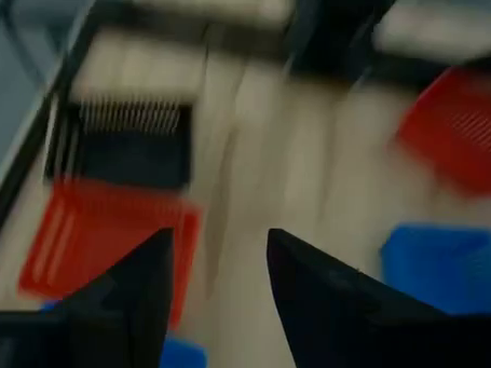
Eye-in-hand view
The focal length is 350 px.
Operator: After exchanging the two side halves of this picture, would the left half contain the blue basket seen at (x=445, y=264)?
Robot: yes
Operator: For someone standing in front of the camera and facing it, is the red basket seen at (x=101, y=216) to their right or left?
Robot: right
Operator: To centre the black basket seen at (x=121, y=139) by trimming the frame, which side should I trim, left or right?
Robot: right
